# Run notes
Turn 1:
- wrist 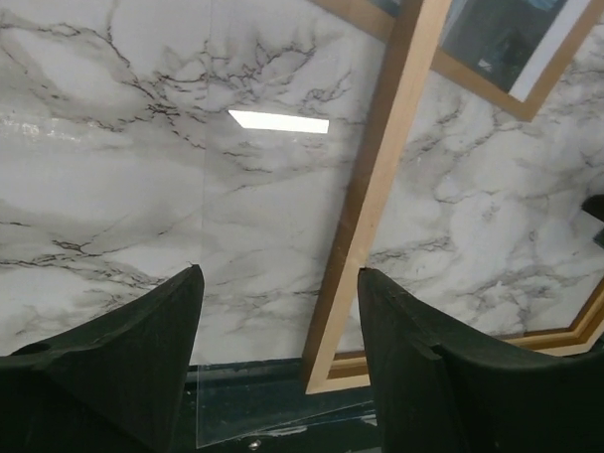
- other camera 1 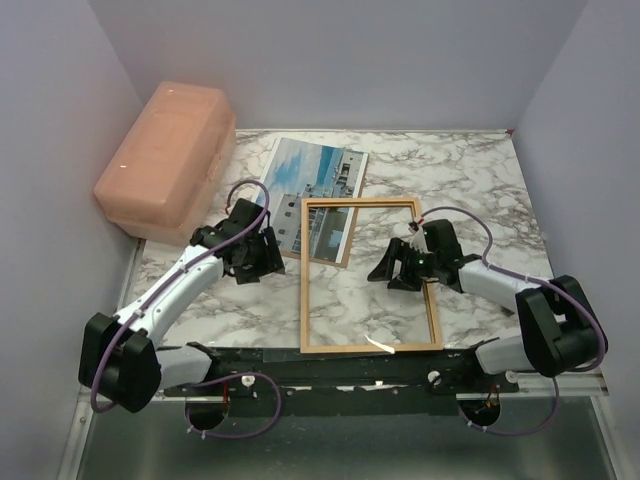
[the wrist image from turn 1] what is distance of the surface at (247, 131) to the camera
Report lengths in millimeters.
I'd estimate 209 mm.
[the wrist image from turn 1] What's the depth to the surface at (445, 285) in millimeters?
The surface at (445, 285) sits about 324 mm away.
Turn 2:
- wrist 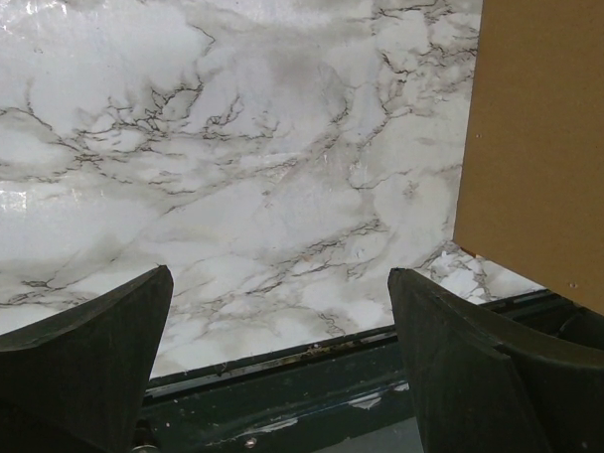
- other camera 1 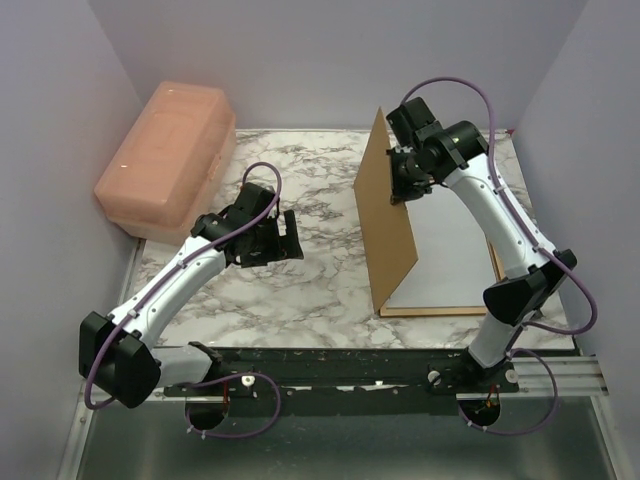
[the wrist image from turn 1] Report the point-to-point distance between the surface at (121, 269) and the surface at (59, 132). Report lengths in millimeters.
That's roughly 84 mm.
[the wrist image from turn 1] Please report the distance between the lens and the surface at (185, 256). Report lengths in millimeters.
236 mm.
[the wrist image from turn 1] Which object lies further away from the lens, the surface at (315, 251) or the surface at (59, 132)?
Looks like the surface at (315, 251).
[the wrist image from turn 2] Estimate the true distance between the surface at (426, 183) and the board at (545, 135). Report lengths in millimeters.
My estimate is 95 mm.
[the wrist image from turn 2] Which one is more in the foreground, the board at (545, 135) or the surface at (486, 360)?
The nearer one is the surface at (486, 360).
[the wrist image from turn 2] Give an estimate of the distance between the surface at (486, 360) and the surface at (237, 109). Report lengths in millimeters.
Looks like 219 mm.
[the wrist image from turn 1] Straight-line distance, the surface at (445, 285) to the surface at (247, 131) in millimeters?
It comes to 213 mm.
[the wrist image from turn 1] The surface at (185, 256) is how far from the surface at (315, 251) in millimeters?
Around 85 mm, point to point.
